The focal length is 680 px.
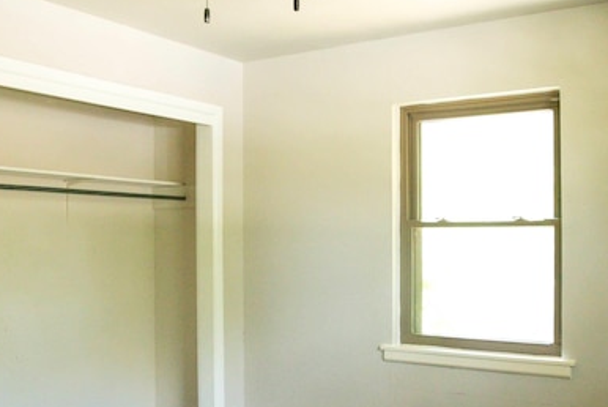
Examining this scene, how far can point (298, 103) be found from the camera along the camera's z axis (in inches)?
176

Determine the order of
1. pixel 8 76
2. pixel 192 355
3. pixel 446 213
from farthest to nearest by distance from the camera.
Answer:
pixel 192 355 → pixel 446 213 → pixel 8 76

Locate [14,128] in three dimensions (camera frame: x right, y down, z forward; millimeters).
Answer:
(-1800, -461, 4344)

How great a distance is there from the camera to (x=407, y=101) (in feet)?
13.3

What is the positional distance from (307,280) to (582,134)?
186cm

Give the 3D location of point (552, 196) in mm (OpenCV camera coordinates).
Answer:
(1347, -38, 3634)

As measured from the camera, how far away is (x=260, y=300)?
14.9 ft

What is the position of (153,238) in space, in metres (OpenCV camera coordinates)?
(-1.13, 0.27, 5.12)

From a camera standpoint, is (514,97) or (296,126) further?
(296,126)

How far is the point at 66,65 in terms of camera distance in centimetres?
363

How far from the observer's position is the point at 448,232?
3.97 meters

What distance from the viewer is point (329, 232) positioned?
429 cm

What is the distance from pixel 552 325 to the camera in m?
3.60

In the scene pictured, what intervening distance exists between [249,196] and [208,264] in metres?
0.55

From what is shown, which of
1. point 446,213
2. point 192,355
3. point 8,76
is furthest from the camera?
point 192,355

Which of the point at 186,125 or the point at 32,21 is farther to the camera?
the point at 186,125

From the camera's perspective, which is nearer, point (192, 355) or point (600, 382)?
point (600, 382)

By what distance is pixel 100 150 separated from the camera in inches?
191

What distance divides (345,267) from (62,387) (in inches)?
80.4

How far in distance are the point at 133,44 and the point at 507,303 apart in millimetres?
2586

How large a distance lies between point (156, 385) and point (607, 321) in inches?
128

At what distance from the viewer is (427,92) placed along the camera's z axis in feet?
13.0

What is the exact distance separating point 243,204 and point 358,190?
2.92ft
